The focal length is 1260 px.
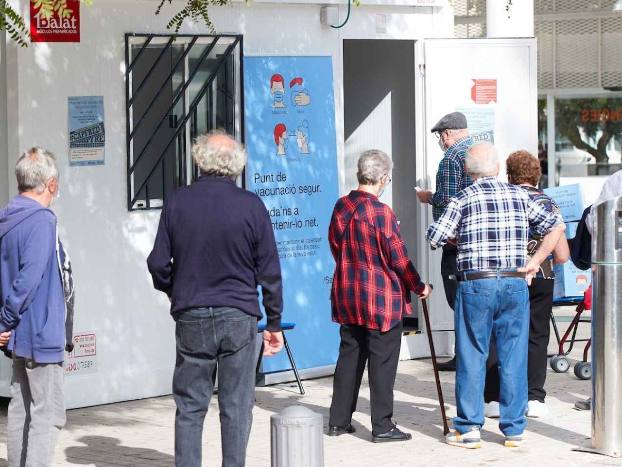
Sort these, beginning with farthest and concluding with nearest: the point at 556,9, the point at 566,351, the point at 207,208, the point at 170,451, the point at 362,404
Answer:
the point at 556,9, the point at 566,351, the point at 362,404, the point at 170,451, the point at 207,208

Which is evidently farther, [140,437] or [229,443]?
[140,437]

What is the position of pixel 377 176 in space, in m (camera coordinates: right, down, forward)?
(0.39, -0.33, 7.36)

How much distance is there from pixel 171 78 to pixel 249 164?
87cm

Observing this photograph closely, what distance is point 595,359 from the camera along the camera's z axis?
7.02 m

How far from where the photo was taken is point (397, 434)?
7.46m

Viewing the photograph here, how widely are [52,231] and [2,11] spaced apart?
1830 mm

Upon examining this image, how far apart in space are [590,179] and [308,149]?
485 inches

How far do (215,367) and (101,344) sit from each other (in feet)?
9.75

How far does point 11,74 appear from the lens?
8.14m

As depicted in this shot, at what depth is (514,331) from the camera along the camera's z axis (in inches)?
282

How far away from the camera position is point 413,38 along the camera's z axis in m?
10.3

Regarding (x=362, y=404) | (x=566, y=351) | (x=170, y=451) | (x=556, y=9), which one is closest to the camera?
(x=170, y=451)

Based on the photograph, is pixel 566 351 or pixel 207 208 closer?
pixel 207 208

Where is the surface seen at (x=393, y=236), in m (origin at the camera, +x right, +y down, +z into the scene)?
(0.48, 0.02, 7.26)

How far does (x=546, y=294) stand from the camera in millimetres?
8137

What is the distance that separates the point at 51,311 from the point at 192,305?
0.68 m

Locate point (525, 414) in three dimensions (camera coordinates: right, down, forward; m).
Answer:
(1.37, 1.15, 8.04)

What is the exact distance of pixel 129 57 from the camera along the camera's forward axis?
28.3ft

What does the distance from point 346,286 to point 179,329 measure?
178cm

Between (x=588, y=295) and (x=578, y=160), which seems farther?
(x=578, y=160)

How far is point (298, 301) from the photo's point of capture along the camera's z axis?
9.63 m

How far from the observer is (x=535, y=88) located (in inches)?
416
